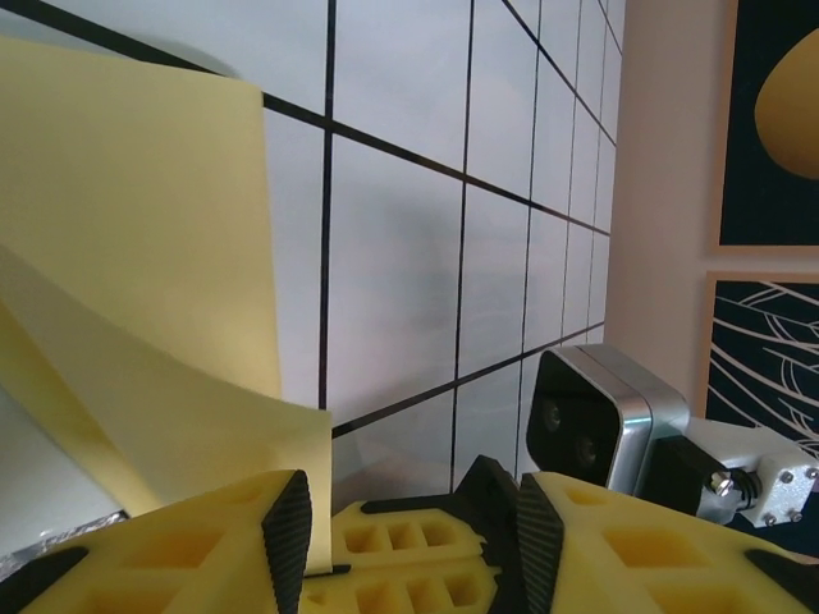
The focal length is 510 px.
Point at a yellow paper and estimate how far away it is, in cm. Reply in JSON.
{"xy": [137, 255], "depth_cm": 10.8}
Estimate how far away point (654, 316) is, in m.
0.62
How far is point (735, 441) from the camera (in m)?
0.13
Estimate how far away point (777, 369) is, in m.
0.57
